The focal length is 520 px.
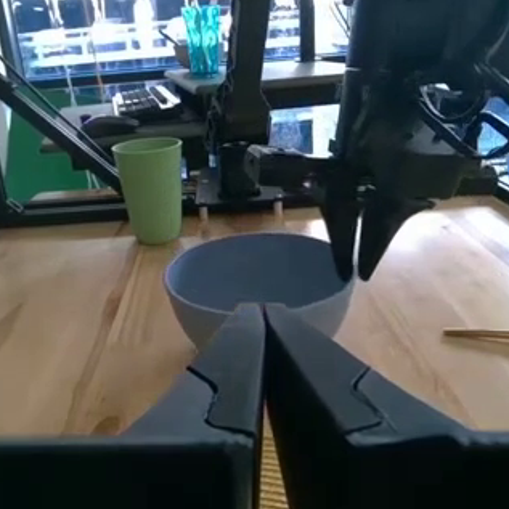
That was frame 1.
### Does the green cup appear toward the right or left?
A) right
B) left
B

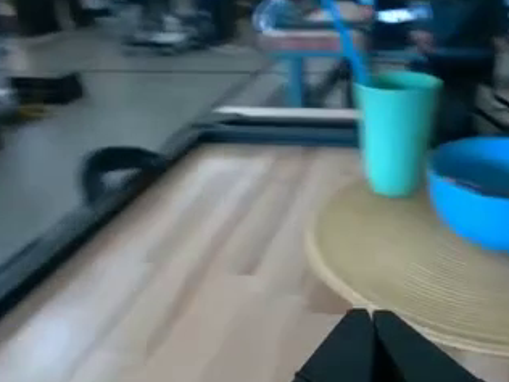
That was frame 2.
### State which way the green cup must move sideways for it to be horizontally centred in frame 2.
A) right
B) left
B

